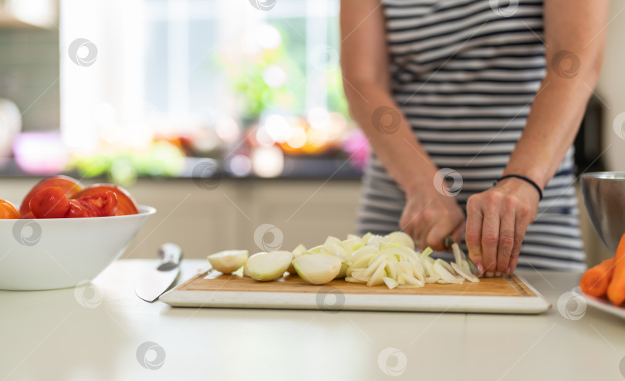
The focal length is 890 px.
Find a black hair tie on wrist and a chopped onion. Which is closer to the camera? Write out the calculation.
Black hair tie on wrist: at (525, 180), depth ≈ 113.3 cm
Chopped onion: at (317, 268), depth ≈ 102.0 cm
Comparison: 102.0 < 113.3
Answer: chopped onion
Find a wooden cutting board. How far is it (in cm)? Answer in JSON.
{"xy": [357, 295], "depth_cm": 97.8}
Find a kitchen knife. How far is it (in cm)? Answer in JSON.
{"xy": [160, 274], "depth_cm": 115.8}
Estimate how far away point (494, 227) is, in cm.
107.7
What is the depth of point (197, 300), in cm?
98.7
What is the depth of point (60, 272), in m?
1.062
